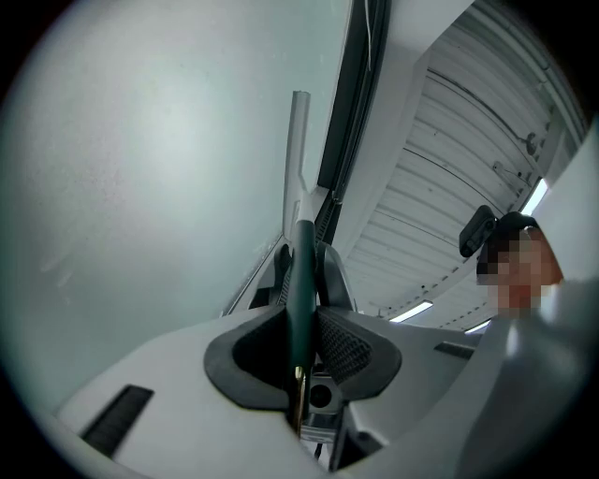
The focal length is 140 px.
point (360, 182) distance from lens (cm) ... 115.3
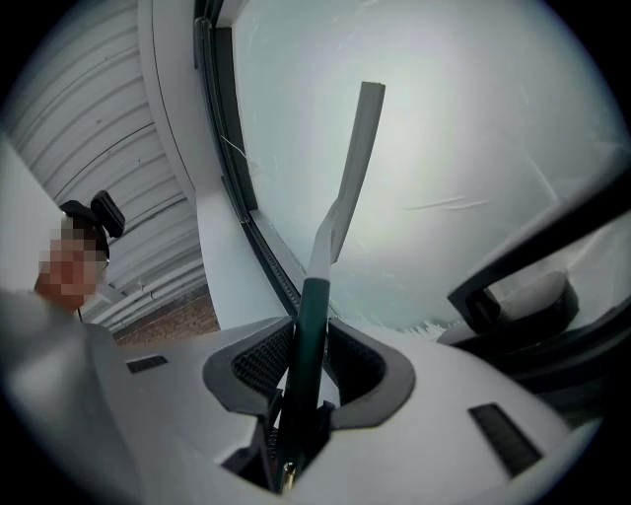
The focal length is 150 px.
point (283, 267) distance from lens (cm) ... 56.4
